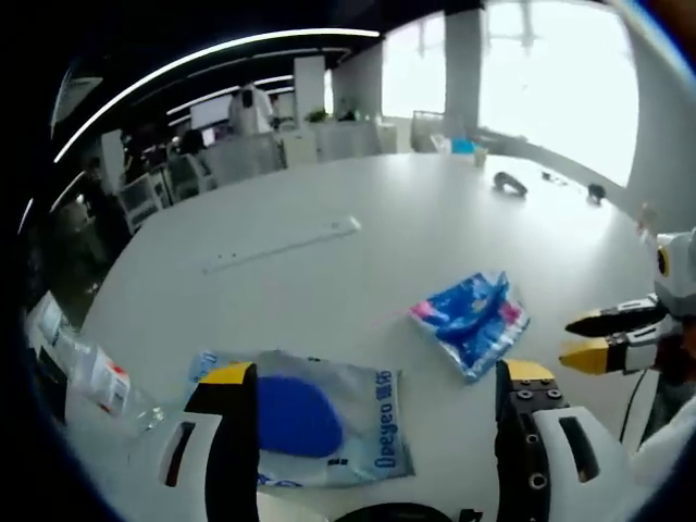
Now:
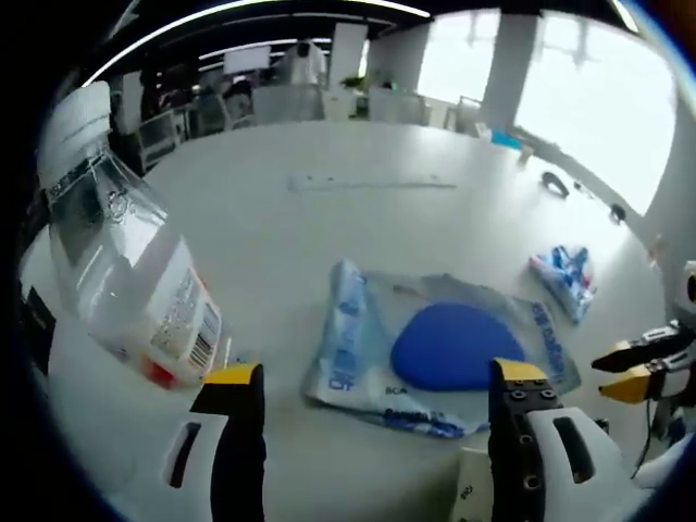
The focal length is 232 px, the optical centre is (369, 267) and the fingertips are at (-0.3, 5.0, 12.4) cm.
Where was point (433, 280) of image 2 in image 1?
[267, 355]
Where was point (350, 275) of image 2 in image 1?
[200, 357]
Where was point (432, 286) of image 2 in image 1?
[267, 361]
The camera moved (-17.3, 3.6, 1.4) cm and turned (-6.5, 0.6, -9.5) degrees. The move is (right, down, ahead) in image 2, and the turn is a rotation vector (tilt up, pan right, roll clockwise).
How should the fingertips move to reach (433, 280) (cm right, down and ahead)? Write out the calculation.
In image 1: (267, 355)
Lens distortion: too large to triangulate
Depth ≈ 19.9 cm
Right of the camera = (x − centre x) × depth ÷ focal length = (433 − 369) × 19.9 ÷ 232 = 5.5 cm
Down from the camera = (y − centre y) × depth ÷ focal length = (280 − 267) × 19.9 ÷ 232 = 1.1 cm
From the fingertips = (right, down, depth) − fingertips = (5.5, 1.1, 19.9) − (-0.3, 5.0, 12.4) = (5.8, -3.9, 7.5) cm
If I closed now, would that point be between the fingertips? no
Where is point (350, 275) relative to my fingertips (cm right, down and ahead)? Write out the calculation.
In image 1: (200, 357)
Lens distortion: too large to triangulate
Depth ≈ 17.3 cm
Right of the camera = (x − centre x) × depth ÷ focal length = (350 − 369) × 17.3 ÷ 232 = -1.4 cm
Down from the camera = (y − centre y) × depth ÷ focal length = (275 − 267) × 17.3 ÷ 232 = 0.6 cm
From the fingertips = (right, down, depth) − fingertips = (-1.4, 0.6, 17.3) − (-0.3, 5.0, 12.4) = (-1.1, -4.4, 4.9) cm
If I closed now, would that point be between the fingertips? no
